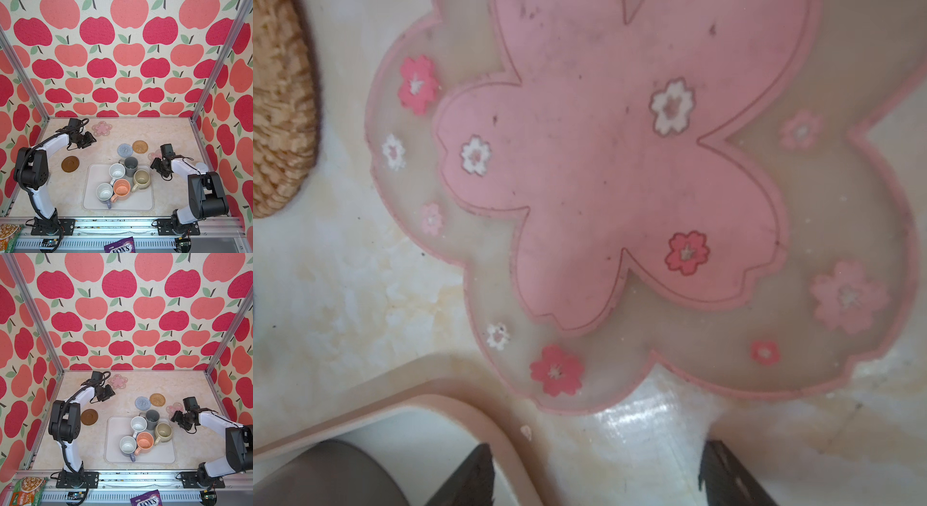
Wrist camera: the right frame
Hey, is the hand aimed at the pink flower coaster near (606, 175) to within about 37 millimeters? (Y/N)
N
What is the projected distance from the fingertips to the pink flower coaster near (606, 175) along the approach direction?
27 millimeters along the approach axis.
